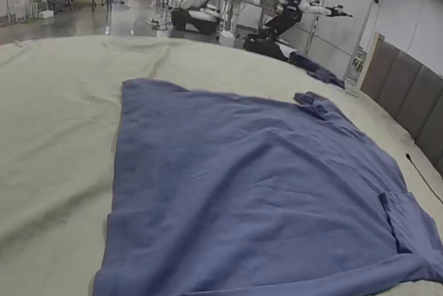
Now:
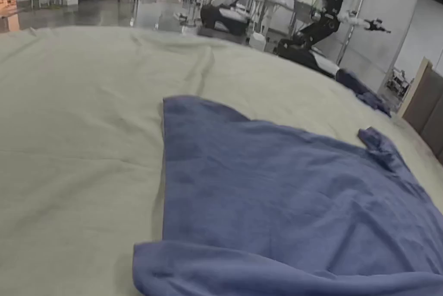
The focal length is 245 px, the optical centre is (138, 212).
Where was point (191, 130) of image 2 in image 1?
[140, 98]
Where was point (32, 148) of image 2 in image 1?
[32, 118]
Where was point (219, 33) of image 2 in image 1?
[190, 34]
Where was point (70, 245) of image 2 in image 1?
[60, 160]
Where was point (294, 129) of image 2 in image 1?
[227, 95]
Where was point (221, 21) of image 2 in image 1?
[191, 23]
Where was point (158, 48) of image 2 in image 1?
[123, 50]
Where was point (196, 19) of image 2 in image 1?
[167, 22]
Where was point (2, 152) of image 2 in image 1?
[11, 122]
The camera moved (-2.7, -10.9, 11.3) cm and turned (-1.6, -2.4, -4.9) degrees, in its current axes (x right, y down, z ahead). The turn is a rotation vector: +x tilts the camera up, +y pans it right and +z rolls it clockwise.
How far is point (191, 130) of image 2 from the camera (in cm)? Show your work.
Same point in image 1: (140, 98)
Lens distortion: too large to triangulate
Estimated depth ≈ 28.4 cm
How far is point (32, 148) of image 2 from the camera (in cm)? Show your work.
Same point in image 1: (32, 118)
Lens distortion: too large to triangulate
Estimated depth ≈ 25.7 cm
